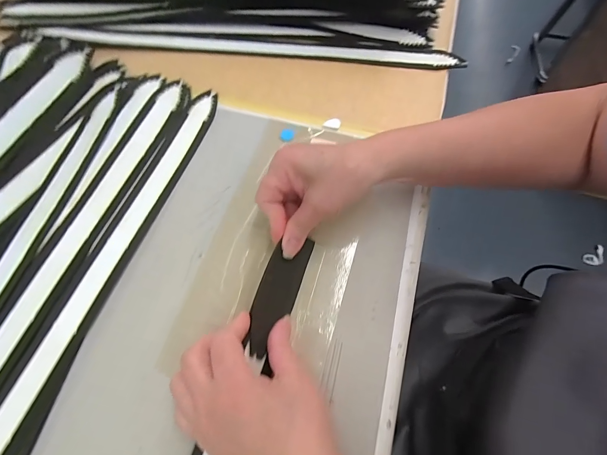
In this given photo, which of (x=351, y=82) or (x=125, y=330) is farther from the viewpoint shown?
(x=351, y=82)

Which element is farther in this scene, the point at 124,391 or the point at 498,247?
the point at 498,247

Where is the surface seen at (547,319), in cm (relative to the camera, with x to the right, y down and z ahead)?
(19.1, 7.2, 25.2)

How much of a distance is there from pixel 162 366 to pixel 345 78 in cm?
38.2

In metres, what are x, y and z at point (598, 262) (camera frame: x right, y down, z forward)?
(1.017, 0.123, 1.111)

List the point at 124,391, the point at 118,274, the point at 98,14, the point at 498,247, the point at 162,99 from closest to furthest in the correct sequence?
the point at 124,391 < the point at 118,274 < the point at 162,99 < the point at 98,14 < the point at 498,247

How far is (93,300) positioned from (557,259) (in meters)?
1.465

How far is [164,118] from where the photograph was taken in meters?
0.369

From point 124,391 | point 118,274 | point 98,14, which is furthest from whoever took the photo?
point 98,14

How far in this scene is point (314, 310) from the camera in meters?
0.284

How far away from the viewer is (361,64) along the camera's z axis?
1.400 feet

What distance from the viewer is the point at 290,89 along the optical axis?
408mm

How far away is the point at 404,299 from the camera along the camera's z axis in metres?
0.292

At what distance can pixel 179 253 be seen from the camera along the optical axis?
309mm

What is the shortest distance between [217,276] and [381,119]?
0.850 feet

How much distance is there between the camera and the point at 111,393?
0.253m

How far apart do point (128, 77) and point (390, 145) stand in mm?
344

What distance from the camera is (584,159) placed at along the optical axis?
0.889 feet

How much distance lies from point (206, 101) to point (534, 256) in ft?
4.362

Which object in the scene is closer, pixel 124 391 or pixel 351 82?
pixel 124 391

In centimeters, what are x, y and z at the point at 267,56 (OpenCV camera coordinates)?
(-4.8, -22.9, 43.4)

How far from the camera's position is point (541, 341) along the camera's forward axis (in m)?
0.248

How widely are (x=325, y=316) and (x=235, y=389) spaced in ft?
0.338
